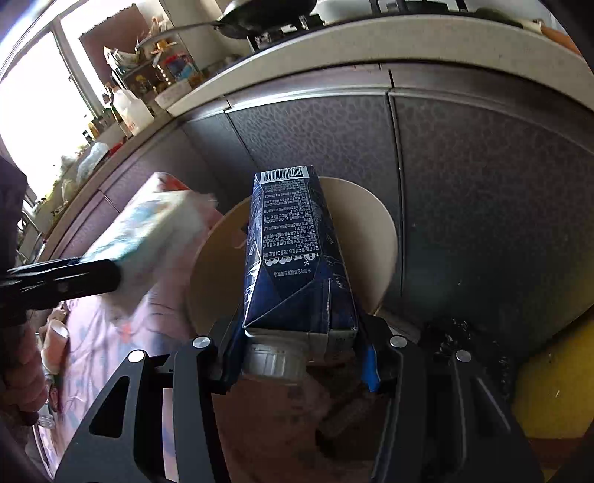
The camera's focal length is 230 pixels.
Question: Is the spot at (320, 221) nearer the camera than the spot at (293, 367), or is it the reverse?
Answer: the spot at (293, 367)

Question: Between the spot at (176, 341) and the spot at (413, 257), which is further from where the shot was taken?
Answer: the spot at (413, 257)

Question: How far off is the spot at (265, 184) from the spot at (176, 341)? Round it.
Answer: approx. 14 centimetres

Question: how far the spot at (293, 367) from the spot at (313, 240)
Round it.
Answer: approx. 6 centimetres

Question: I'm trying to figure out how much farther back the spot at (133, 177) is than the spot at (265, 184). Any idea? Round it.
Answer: approx. 48 centimetres

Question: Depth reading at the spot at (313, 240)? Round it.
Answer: approx. 11 centimetres

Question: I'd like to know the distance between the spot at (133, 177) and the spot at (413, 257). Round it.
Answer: approx. 87 centimetres

